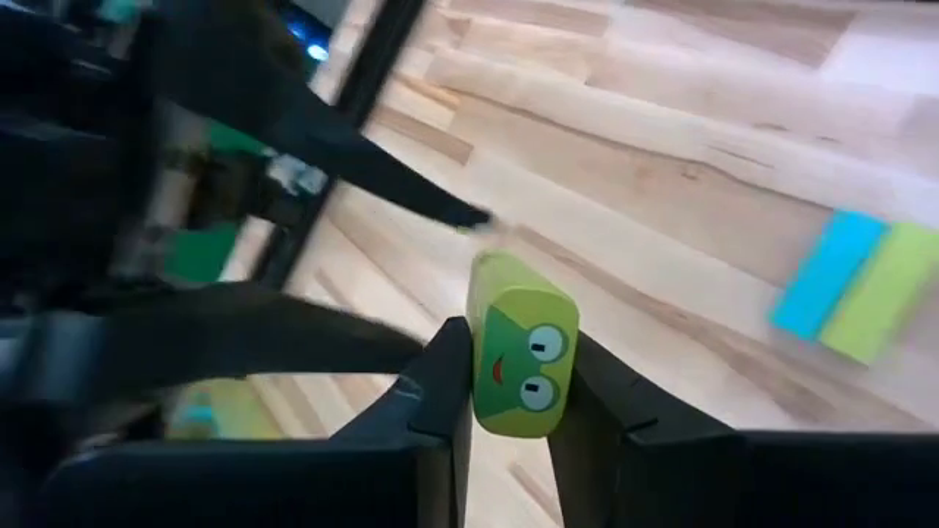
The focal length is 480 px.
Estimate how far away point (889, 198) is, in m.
0.267
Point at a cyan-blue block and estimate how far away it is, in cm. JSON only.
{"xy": [848, 241], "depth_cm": 26.3}
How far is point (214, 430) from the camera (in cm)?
68.8
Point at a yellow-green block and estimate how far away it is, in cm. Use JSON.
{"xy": [878, 301], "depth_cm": 24.9}
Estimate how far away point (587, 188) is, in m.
0.392
